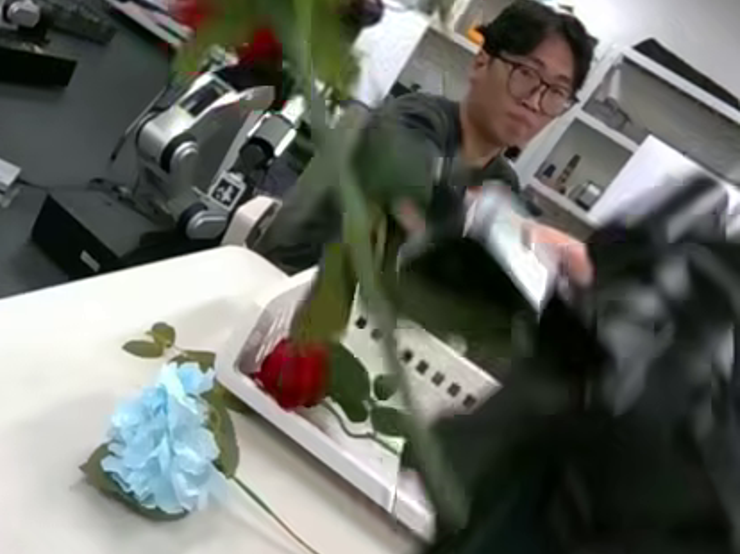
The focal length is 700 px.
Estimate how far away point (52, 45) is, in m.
4.286
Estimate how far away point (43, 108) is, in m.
3.476
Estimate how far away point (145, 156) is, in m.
2.134
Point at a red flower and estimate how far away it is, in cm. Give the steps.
Location: (288, 374)
Edges: (260, 371), (328, 380)
Span in pixels = sqrt((328 - 260)^2 + (380 - 371)^2) = 69 px
Real span: about 7.2 cm
Depth = focal length * real span / span in pixels = 700 * 7.2 / 69 = 73.0 cm
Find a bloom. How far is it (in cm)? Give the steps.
Location: (167, 449)
Edges: (154, 384), (166, 512)
Span in pixels = sqrt((166 - 154)^2 + (512 - 384)^2) = 129 px
Real span: about 10.1 cm
Depth = focal length * real span / span in pixels = 700 * 10.1 / 129 = 54.8 cm
